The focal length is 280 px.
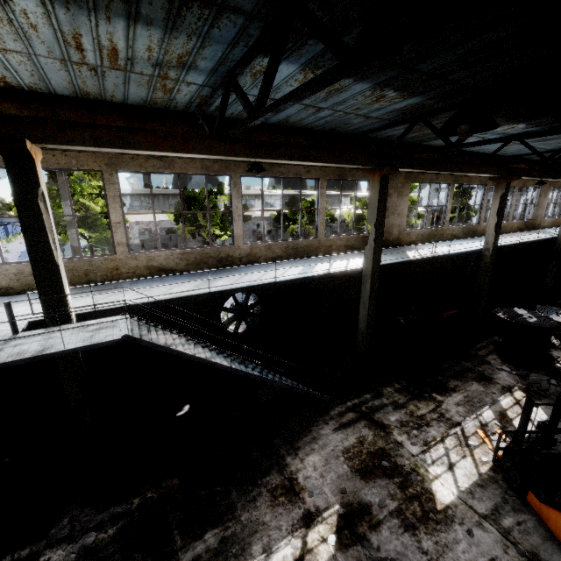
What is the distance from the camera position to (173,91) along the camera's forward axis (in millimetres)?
7559

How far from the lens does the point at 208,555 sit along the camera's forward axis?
5.55 meters

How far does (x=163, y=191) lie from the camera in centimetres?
5059

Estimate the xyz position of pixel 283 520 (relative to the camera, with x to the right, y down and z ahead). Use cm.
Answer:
(7, 526, 615)

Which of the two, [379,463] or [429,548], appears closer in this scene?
[429,548]

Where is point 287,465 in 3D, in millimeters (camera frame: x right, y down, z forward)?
(197, 4885, 7426)

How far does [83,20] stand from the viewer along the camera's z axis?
463cm

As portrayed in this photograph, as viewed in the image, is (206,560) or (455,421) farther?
(455,421)

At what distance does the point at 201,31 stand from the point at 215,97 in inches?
107

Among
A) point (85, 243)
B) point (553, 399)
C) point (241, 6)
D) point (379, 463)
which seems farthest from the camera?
point (85, 243)

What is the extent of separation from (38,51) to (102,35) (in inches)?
64.4

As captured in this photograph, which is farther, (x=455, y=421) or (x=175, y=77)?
(x=455, y=421)

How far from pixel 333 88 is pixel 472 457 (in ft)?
34.9

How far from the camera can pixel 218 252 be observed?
1089 cm

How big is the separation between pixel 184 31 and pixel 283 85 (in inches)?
118

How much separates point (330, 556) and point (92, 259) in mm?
9873

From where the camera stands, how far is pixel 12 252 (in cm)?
3900

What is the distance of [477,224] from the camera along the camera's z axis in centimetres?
1942

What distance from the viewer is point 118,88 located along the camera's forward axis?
7340 millimetres

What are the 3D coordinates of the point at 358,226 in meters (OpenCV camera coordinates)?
(9.78, -6.80, 35.38)

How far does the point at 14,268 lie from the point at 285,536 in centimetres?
986

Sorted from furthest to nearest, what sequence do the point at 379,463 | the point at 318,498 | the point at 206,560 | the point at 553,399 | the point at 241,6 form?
the point at 553,399, the point at 379,463, the point at 318,498, the point at 206,560, the point at 241,6

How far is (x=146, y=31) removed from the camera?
4.96m
